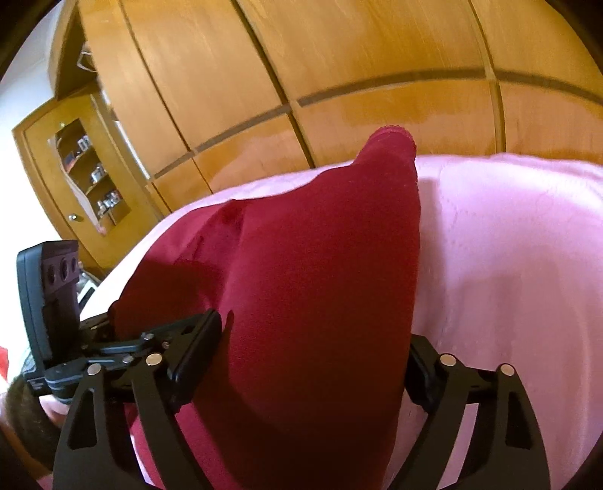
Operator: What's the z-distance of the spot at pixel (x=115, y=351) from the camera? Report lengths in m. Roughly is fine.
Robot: 0.08 m
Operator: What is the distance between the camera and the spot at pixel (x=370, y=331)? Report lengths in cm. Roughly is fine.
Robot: 8 cm
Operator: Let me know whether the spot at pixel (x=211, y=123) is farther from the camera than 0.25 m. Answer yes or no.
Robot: Yes
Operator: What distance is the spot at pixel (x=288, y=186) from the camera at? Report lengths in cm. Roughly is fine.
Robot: 40 cm
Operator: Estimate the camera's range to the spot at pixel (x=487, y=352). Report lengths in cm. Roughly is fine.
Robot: 10 cm
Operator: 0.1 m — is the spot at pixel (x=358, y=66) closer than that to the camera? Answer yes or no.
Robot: No
